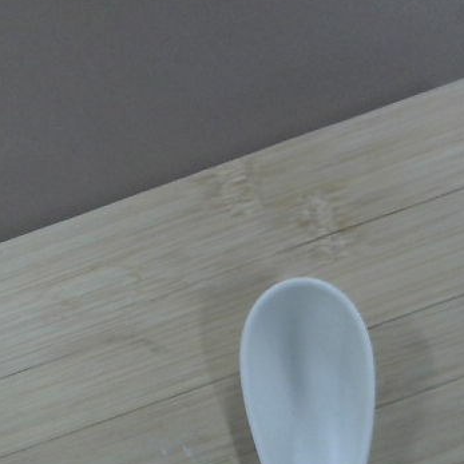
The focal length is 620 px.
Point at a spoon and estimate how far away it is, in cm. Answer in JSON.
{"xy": [306, 355], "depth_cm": 16.9}
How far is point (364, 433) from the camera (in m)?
0.17
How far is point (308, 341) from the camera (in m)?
0.17
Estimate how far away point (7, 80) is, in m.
0.22
